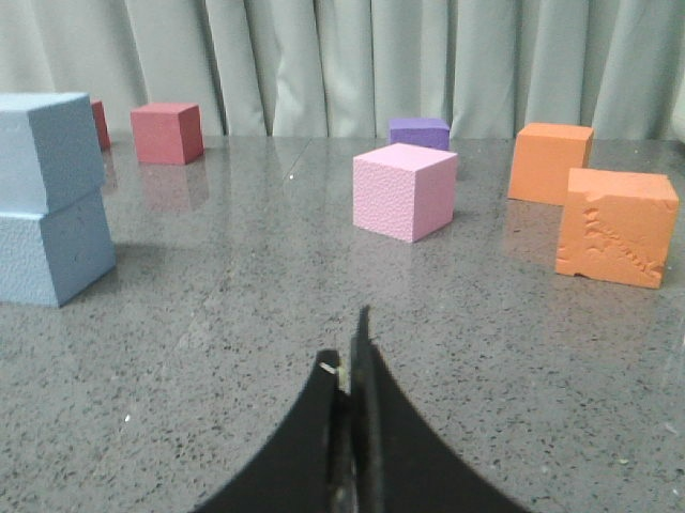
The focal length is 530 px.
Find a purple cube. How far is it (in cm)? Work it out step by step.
Position in the image: (429, 133)
Edge pixels: (390, 128), (448, 135)
Apparent size = √((448 - 390)² + (135 - 128)²) = 58 px
Real size ≈ 5.9 cm
Distance from the camera = focal length · real size / apparent size = 530 · 5.9 / 58 = 53.9 cm
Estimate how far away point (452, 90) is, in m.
0.726
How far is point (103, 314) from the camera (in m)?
0.321
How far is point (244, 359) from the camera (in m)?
0.278
